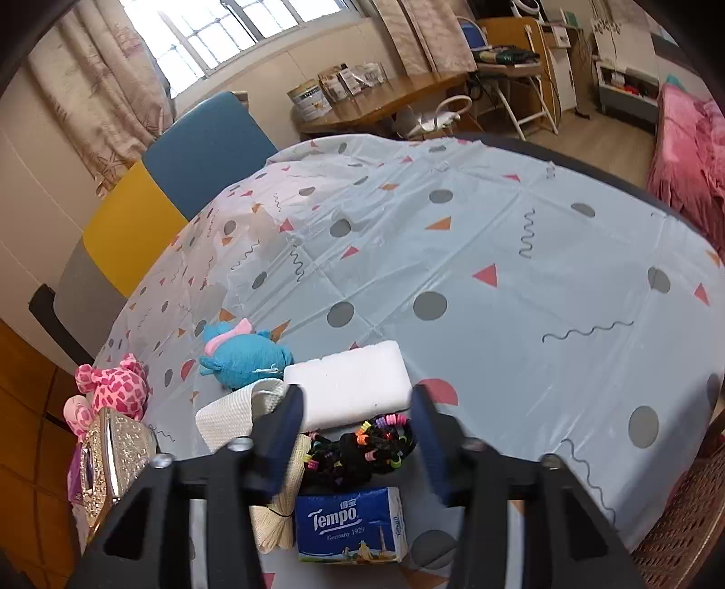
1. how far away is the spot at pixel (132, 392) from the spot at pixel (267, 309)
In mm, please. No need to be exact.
~285 mm
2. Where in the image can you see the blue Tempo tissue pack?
(349, 526)
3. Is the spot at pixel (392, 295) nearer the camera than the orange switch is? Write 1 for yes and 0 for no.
I can't spot any orange switch.
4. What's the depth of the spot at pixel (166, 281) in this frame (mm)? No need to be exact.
I'd estimate 605 mm.
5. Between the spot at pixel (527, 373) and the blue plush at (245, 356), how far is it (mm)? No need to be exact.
They're about 234 mm apart.
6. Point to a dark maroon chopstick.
This photo doesn't show any dark maroon chopstick.
